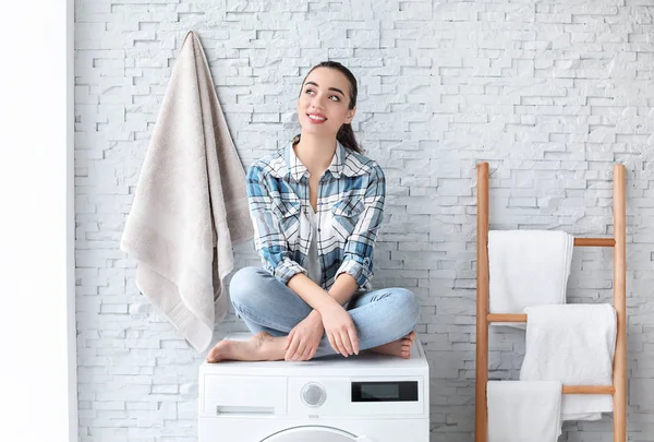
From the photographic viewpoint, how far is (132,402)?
1762mm

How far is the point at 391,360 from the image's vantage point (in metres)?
1.36

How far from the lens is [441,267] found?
1755 millimetres

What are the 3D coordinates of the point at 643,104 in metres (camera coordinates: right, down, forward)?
(0.85, -0.31, 1.74)

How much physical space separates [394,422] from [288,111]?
87 cm

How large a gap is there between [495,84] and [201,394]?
110 centimetres

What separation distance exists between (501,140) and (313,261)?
2.04 ft

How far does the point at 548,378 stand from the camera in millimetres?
1662

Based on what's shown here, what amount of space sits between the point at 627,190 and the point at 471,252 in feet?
1.49

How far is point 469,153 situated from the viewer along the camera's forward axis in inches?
68.6

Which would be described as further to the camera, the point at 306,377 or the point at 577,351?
the point at 577,351

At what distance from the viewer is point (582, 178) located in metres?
1.74

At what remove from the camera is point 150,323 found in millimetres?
1762

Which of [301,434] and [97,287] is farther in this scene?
[97,287]

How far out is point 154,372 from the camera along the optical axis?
176 cm

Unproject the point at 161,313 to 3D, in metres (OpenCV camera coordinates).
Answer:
(-0.44, 0.25, 1.73)

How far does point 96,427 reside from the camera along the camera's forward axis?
177 cm

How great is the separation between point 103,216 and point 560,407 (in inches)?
51.6

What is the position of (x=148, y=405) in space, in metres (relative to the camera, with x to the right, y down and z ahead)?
(-0.49, 0.50, 1.76)

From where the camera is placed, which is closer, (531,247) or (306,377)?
(306,377)

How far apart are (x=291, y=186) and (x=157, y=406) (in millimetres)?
734
